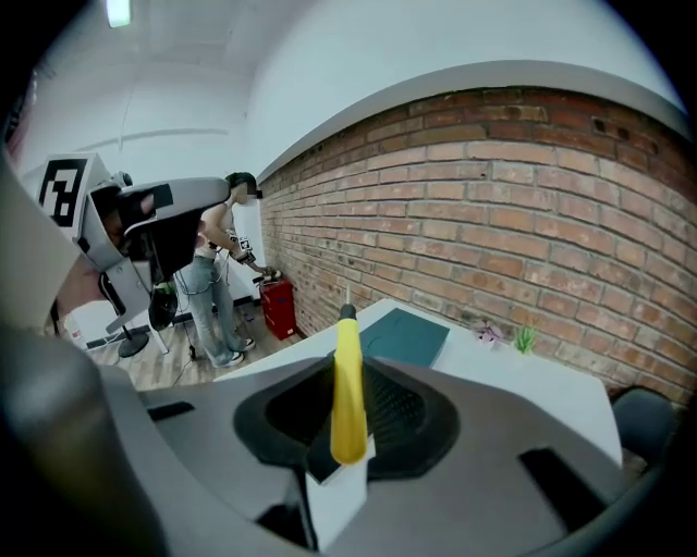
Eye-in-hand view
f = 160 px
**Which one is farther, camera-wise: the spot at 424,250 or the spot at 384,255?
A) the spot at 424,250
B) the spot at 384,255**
B)

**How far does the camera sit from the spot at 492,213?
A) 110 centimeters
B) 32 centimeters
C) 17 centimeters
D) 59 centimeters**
B)

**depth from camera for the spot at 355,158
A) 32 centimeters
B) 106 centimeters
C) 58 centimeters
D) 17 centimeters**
C)

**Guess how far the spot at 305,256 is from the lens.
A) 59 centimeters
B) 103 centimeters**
B)

